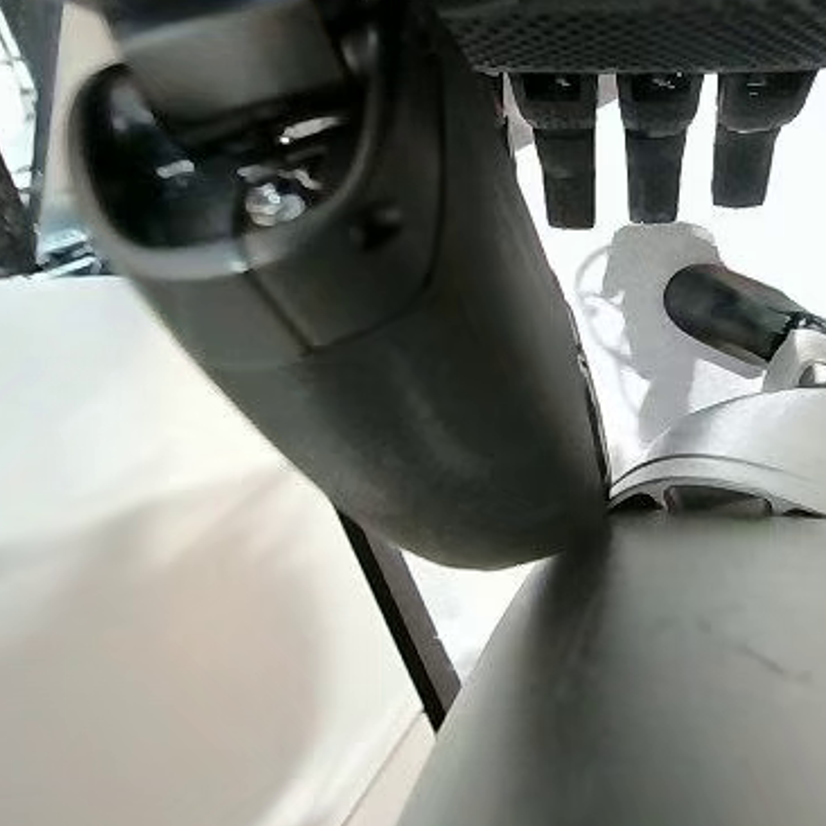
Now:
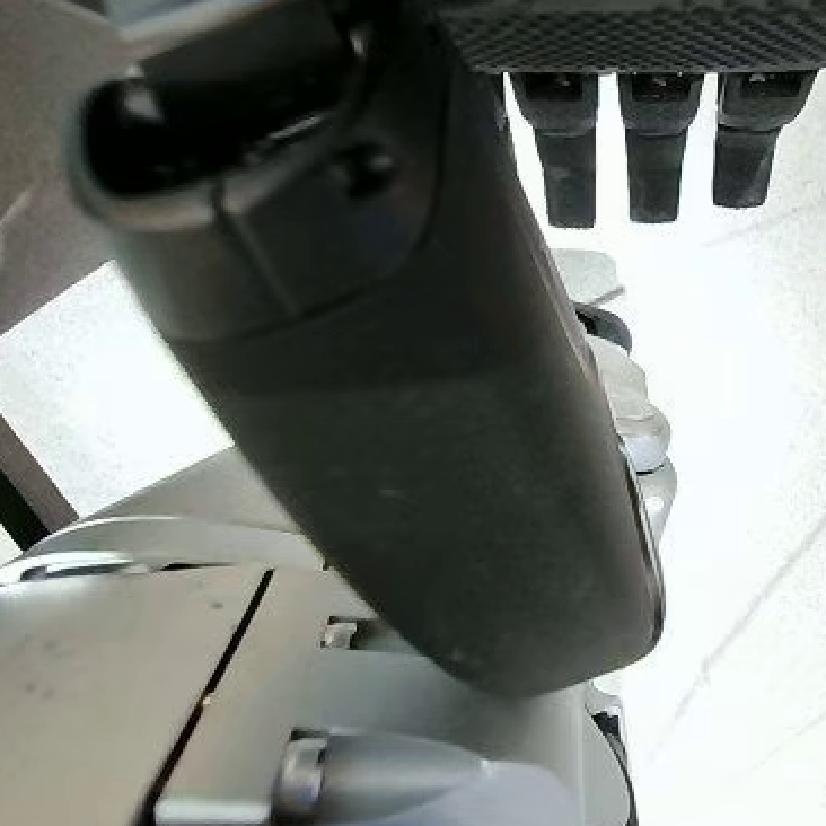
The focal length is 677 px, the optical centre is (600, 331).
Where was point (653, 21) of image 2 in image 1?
on the gripper
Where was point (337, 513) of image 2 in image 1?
on the gripper
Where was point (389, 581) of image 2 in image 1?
on the gripper
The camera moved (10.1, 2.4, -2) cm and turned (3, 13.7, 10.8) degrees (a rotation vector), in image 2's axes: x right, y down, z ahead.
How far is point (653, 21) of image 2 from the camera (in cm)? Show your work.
Match in image 1: it moves with the camera, so can't triangulate
Depth ≈ 7.8 cm
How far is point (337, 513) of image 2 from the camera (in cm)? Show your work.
Match in image 1: it moves with the camera, so can't triangulate
Depth ≈ 6.4 cm
